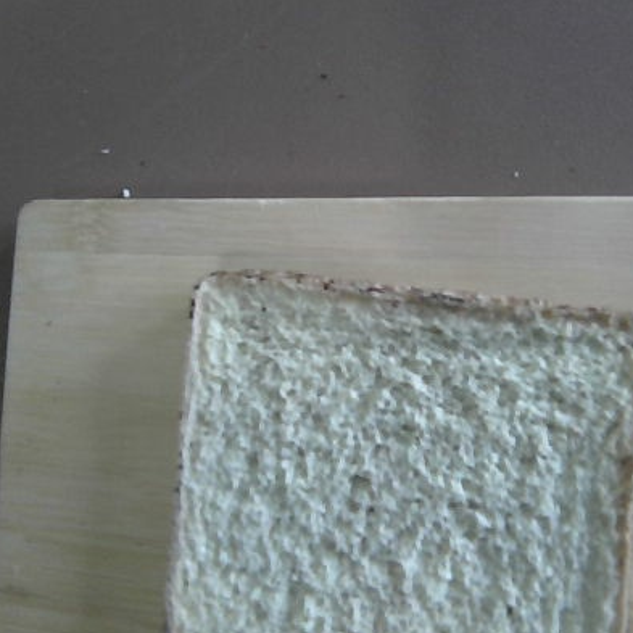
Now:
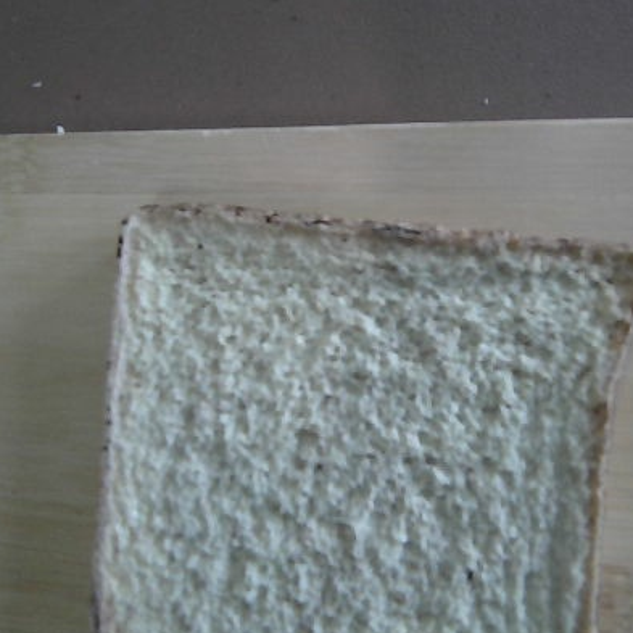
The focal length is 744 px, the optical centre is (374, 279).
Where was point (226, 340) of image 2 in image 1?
[287, 394]
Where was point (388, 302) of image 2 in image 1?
[434, 361]
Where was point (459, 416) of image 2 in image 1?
[499, 465]
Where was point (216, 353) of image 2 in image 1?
[278, 405]
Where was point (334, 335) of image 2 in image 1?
[384, 391]
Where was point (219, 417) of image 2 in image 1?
[280, 463]
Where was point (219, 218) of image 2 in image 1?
[282, 284]
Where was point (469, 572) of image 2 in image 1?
[509, 608]
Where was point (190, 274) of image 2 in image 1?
[255, 334]
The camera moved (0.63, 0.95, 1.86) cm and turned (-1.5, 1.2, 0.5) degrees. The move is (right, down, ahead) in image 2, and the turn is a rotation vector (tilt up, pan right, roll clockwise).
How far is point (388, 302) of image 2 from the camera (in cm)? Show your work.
Same point in image 1: (434, 361)
Lens distortion: small
Without the rotation = (434, 361) rotated by (1.5, -1.2, -0.5) degrees = (419, 341)
Disparity in y = 341 − 302 = 39 px
Pixels from centre = 341 − 279 = 62 px
Depth = (focal length × move down − pixels from centre × move ahead) / disparity = (744 × 0.95 − 62 × 1.86) / 39 = (706.8 − 115.32) / 39 = 591.48 / 39 = 15.2 cm
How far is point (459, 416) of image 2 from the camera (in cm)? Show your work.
Same point in image 1: (499, 465)
Lens distortion: small
Without the rotation = (499, 465) rotated by (1.5, -1.2, -0.5) degrees = (484, 443)
Disparity in y = 443 − 416 = 27 px
Pixels from centre = 443 − 279 = 164 px
Depth = (focal length × move down − pixels from centre × move ahead) / disparity = (744 × 0.95 − 164 × 1.86) / 27 = (706.8 − 305.04) / 27 = 401.76 / 27 = 14.9 cm
